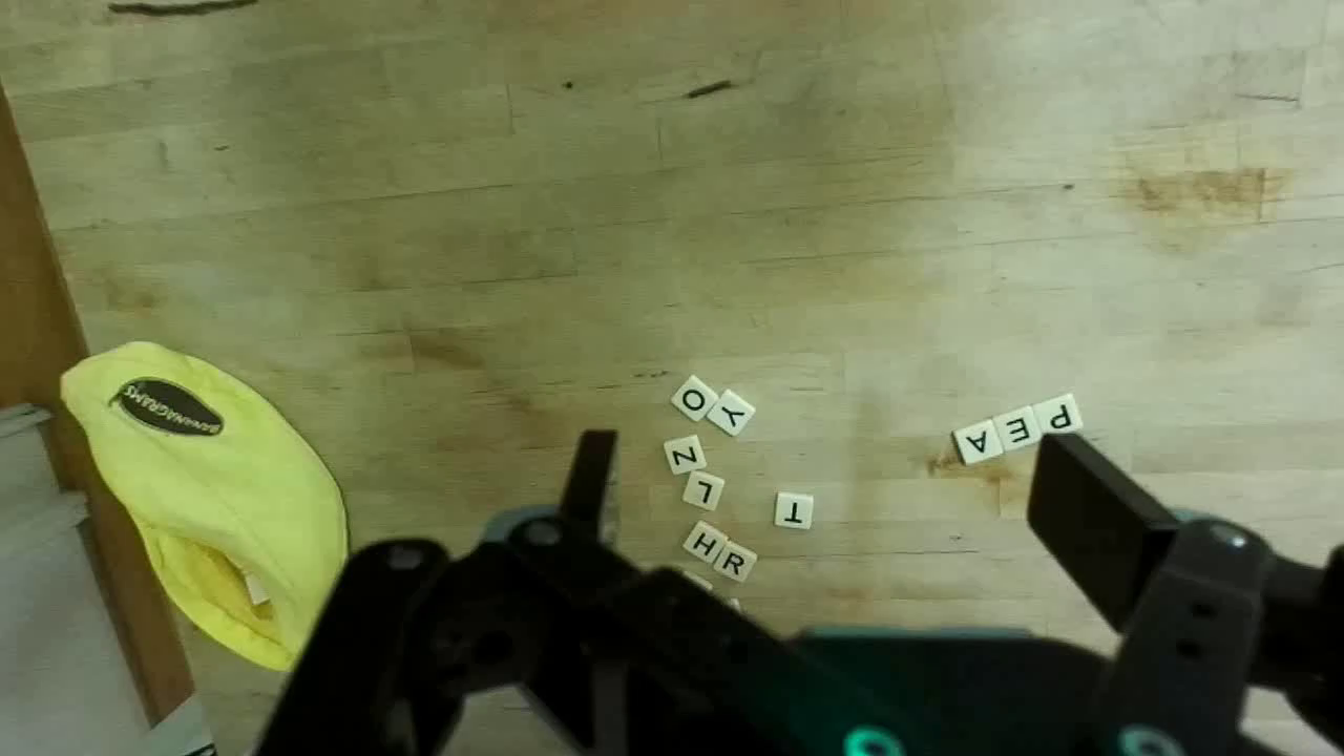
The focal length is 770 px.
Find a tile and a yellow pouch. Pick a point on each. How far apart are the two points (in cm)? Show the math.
Tile: pixel (701, 491), depth ≈ 41.0 cm
Yellow pouch: pixel (226, 489), depth ≈ 41.6 cm
Difference in the image plane ≈ 25.6 cm
Depth difference = 41.6 - 41.0 = 0.6 cm
Straight-line distance = sqrt(difference in the image plane^2 + depth difference^2) = sqrt(25.6^2 + 0.6^2) = 25.6 cm
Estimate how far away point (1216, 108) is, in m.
0.322
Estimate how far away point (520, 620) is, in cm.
11.4
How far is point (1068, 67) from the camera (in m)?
0.327
